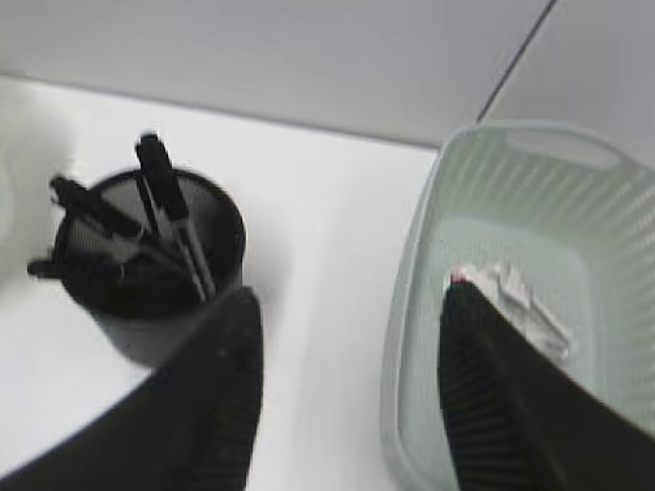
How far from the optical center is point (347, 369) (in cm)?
37.3

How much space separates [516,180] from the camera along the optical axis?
0.381m

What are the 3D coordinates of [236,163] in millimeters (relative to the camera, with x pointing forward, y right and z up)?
(412, -59, 53)

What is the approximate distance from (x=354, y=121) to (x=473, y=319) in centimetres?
33.3

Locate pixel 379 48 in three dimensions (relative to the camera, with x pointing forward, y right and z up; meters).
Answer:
(0.357, 0.030, 0.112)

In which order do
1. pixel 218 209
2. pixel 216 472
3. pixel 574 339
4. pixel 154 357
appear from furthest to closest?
pixel 574 339 → pixel 154 357 → pixel 218 209 → pixel 216 472

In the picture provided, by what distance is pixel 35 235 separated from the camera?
377mm

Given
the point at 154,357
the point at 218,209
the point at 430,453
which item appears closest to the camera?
the point at 218,209

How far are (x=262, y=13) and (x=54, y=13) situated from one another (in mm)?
121

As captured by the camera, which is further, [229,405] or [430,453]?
[430,453]

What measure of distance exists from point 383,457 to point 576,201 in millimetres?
188

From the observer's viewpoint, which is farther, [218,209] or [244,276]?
[244,276]

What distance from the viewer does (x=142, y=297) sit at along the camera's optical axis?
0.944 ft

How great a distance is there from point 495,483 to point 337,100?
340 mm

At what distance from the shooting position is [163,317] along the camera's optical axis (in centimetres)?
26.8

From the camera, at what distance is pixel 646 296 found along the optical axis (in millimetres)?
356

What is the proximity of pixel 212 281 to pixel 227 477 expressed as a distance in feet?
0.658

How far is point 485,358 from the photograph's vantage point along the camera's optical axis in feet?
0.298

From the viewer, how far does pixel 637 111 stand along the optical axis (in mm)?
384

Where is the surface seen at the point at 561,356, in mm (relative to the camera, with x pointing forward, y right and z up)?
(357, 131, -62)

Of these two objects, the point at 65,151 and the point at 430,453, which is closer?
the point at 430,453

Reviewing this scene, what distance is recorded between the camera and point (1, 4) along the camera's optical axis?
36.4cm

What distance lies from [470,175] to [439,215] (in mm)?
40
